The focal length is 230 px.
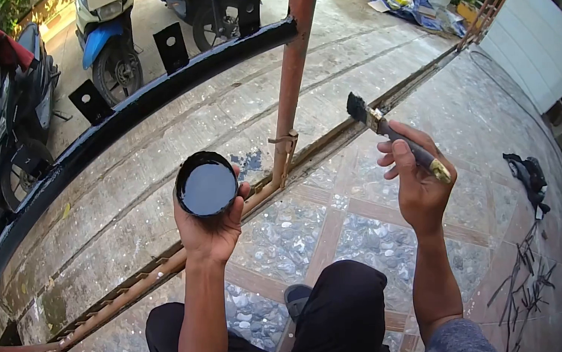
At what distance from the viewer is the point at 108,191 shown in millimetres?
958

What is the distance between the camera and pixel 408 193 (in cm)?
21.7

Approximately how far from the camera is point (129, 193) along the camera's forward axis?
0.952 metres

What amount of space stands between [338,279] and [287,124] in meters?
0.373

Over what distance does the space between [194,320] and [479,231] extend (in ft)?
3.576

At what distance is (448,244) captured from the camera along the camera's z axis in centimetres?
70.7

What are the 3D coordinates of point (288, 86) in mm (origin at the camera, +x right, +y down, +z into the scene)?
(14, -177, 431)

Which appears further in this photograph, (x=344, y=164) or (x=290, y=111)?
(x=344, y=164)

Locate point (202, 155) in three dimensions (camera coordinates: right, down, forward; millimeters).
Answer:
(-107, -28, 303)

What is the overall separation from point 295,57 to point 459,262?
2.995ft

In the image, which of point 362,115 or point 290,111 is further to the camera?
point 290,111

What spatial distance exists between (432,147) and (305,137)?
864 mm

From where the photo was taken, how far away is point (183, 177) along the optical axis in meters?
0.300

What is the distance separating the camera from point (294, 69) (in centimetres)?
39.0

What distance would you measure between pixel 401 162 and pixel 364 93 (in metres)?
1.146

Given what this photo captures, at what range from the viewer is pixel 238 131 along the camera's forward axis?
3.591 feet

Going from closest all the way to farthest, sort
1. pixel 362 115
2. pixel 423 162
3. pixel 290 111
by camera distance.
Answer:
1. pixel 423 162
2. pixel 362 115
3. pixel 290 111

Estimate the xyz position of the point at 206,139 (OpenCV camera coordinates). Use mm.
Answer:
(-363, -177, 1075)

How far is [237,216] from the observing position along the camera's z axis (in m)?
0.303

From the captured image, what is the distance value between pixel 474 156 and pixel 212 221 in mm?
1302

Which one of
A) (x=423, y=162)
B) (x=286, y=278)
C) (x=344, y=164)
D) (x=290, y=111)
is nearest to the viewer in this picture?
(x=423, y=162)

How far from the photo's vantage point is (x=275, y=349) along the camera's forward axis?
58.1 centimetres
